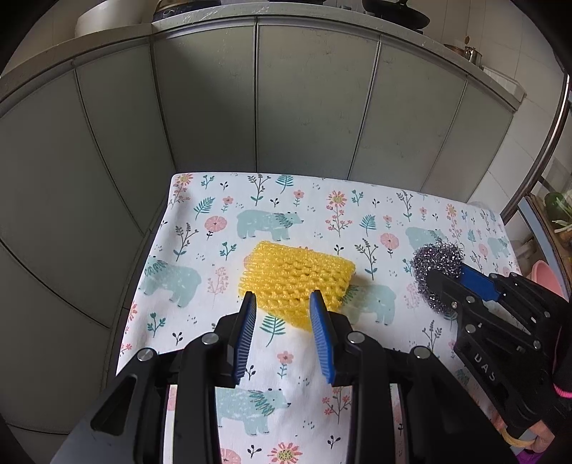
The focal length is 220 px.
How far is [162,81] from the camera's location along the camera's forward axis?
1.810ft

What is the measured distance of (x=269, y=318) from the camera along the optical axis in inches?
6.30

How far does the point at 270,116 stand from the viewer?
0.707 meters

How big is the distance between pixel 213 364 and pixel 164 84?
89.7 cm

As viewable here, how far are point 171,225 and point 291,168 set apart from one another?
2.512 feet

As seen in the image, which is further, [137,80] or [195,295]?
[137,80]

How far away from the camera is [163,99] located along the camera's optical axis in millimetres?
610

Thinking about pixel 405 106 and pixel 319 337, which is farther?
pixel 405 106

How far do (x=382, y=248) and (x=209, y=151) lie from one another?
0.835 meters

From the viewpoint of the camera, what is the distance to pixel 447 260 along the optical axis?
5.99 inches

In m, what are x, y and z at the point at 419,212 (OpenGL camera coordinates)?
(0.168, 0.037, -0.236)

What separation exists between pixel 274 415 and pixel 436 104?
98.7cm

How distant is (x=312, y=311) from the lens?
4.40 inches

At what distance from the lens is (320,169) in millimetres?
891

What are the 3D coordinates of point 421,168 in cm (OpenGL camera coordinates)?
(62.7, 34.0, -82.5)

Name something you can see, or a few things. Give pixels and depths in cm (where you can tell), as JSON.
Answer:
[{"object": "bear-and-flower tablecloth", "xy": [286, 361], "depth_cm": 14.2}, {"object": "scourer", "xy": [435, 259], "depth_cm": 16.1}, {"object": "yellow foam net", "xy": [297, 274]}]

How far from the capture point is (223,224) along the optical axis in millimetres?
212
